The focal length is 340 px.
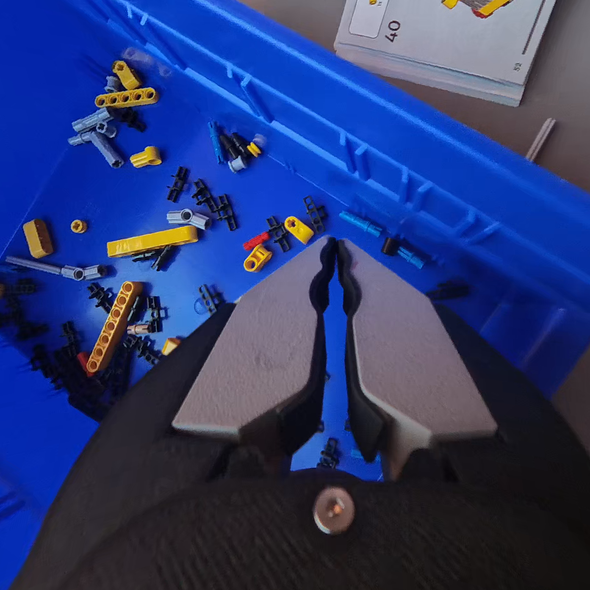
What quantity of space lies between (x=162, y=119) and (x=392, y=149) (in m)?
0.167

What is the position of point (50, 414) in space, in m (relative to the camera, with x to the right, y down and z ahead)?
(-0.128, 0.063, 0.208)

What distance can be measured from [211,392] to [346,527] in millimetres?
37

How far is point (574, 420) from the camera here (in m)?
0.152

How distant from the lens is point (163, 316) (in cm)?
20.8

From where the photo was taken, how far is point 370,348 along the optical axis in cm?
8.1

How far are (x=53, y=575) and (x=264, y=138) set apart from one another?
159 millimetres

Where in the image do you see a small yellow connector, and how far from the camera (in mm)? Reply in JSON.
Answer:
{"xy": [299, 228], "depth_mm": 177}

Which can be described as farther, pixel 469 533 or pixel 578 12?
pixel 578 12

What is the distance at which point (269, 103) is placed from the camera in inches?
4.74

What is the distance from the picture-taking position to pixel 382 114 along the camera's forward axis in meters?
0.081

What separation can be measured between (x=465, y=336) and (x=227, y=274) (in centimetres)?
14.2

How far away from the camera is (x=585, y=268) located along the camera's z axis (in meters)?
0.081

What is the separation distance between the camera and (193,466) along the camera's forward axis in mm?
64

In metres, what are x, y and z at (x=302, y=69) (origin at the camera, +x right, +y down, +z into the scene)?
(0.003, -0.060, 0.086)

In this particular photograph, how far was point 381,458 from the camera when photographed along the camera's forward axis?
79mm

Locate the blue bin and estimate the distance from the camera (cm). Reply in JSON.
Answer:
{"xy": [415, 147], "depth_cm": 8.4}
